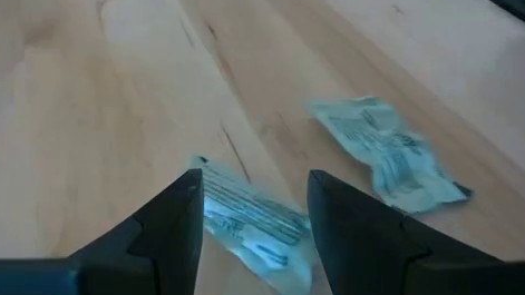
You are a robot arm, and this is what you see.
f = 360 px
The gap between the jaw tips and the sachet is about 1.5 cm.
